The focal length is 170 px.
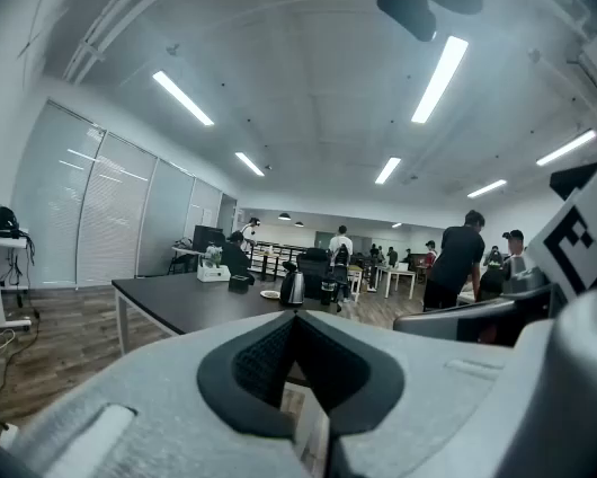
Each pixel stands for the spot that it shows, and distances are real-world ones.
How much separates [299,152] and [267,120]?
1.408m

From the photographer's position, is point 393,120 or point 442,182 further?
point 442,182

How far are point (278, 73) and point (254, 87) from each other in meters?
0.561

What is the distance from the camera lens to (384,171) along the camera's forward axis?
322.7 cm

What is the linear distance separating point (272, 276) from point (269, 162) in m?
3.630

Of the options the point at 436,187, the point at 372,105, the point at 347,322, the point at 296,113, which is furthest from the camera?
the point at 436,187

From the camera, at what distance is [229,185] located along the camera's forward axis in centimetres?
492.5

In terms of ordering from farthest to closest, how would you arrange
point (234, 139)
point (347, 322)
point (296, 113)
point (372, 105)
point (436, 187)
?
point (436, 187)
point (234, 139)
point (296, 113)
point (372, 105)
point (347, 322)

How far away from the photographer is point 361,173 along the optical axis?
188.63 inches

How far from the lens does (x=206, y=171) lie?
387.4cm

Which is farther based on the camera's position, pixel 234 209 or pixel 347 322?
pixel 234 209

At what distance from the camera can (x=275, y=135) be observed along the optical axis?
3855 millimetres

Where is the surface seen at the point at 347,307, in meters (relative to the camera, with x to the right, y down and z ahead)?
(0.995, 1.398, 3.296)

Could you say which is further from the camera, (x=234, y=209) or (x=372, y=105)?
(x=234, y=209)

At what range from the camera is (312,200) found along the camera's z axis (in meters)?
5.132

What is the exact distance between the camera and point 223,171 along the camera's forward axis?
14.848 feet

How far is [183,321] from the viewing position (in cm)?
57.2

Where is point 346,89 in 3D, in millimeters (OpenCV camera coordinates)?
(840, -2564, 2272)

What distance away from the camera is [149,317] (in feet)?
1.867

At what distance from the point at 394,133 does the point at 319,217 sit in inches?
128.67

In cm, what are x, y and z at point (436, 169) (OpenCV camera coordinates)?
(379.9, -185.0, 370.6)

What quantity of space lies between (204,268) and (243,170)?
5006 millimetres

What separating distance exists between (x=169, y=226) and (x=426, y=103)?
472.4cm
